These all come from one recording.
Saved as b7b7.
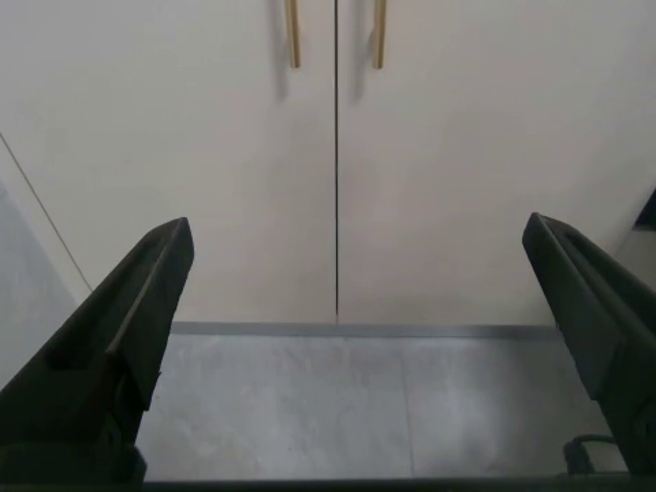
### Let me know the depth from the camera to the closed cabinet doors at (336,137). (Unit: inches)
Close to 20.7 inches.

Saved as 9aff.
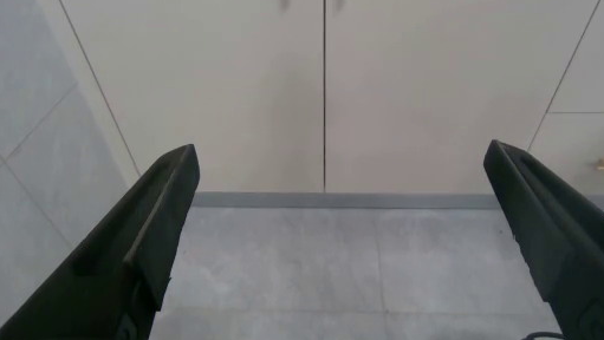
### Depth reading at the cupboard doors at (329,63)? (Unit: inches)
Somewhere near 25.8 inches.

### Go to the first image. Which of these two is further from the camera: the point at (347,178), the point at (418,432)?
It would be the point at (418,432).

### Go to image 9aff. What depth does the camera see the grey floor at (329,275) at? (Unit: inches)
The camera is 34.2 inches from the grey floor at (329,275).

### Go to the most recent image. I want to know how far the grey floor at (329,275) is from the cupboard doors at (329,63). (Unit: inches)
My estimate is 18.6 inches.

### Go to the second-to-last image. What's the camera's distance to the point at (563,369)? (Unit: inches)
Approximately 33.6 inches.

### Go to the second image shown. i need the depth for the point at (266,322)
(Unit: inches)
Estimated at 31.3 inches.

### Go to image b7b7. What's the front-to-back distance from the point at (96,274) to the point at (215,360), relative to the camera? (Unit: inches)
About 7.2 inches.

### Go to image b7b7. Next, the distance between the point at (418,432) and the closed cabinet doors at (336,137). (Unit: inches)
21.2 inches or so.

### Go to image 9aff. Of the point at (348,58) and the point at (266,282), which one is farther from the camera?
That would be the point at (266,282).

